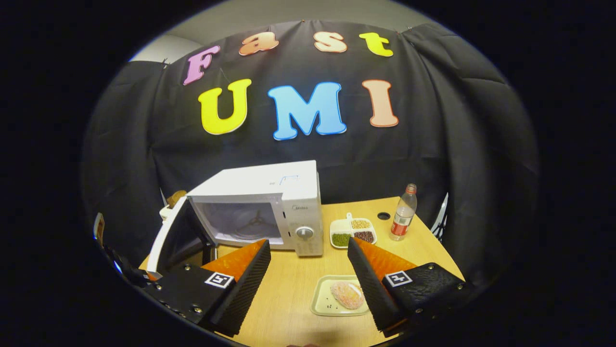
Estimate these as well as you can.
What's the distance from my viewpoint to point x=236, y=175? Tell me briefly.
It's about 0.543 meters away.

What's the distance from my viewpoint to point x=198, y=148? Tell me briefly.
It's about 0.674 meters away.

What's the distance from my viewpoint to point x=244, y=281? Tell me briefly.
It's about 0.069 meters away.

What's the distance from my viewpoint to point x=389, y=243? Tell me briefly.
It's about 0.426 meters away.

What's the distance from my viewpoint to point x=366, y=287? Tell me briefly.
It's about 0.073 meters away.

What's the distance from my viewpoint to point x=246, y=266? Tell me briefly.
It's about 0.088 meters away.

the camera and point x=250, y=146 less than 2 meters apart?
yes

